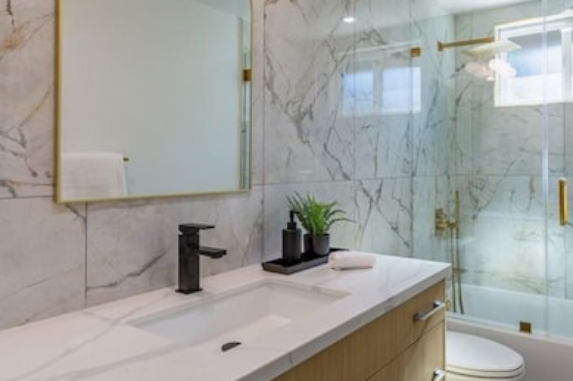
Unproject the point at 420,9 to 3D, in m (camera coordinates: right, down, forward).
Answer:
(0.91, -1.23, 2.74)

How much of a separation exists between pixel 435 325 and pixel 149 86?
1.22 m

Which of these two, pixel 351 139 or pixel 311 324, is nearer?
pixel 311 324

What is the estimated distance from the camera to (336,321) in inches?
40.6

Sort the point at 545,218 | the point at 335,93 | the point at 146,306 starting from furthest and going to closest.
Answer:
the point at 545,218, the point at 335,93, the point at 146,306

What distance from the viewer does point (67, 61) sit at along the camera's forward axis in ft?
3.67

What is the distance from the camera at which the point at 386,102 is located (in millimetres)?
2402

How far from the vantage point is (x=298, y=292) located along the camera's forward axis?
139 centimetres

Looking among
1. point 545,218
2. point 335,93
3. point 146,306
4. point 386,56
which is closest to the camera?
point 146,306

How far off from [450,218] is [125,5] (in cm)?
261

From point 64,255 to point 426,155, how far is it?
230 centimetres

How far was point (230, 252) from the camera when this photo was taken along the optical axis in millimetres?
1531

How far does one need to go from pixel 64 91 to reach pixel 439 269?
1.24m

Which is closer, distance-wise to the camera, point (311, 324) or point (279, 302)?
point (311, 324)

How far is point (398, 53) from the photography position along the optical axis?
2519 millimetres

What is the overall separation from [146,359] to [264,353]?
21 cm

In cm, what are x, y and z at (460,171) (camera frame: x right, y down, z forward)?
(134, -15, 318)

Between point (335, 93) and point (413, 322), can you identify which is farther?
point (335, 93)

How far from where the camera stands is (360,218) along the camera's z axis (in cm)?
215

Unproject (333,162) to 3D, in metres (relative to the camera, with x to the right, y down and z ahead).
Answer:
(0.22, -0.13, 1.97)

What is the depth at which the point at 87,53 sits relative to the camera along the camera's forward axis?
3.81ft

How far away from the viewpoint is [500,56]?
2.95 metres

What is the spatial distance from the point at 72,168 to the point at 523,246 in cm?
286
